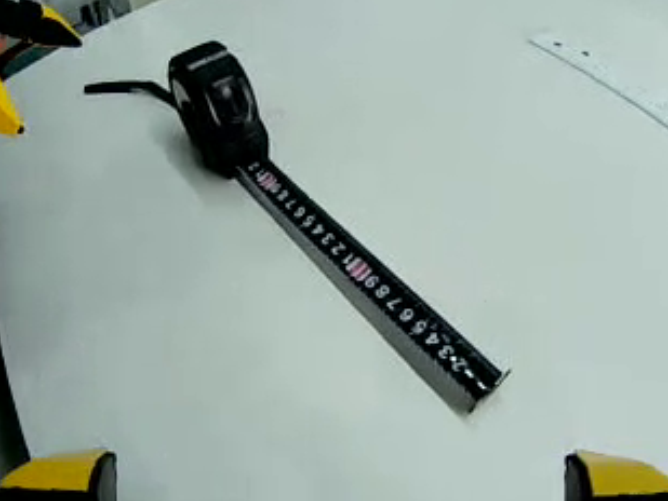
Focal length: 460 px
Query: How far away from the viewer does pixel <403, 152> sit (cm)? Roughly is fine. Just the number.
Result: 34
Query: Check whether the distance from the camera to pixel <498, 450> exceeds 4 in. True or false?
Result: True.
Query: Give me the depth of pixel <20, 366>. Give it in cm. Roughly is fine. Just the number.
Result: 24
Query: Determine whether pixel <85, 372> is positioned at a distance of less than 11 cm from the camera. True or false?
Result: False.
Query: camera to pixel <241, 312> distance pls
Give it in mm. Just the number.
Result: 263
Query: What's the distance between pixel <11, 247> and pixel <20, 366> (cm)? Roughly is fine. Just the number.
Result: 11
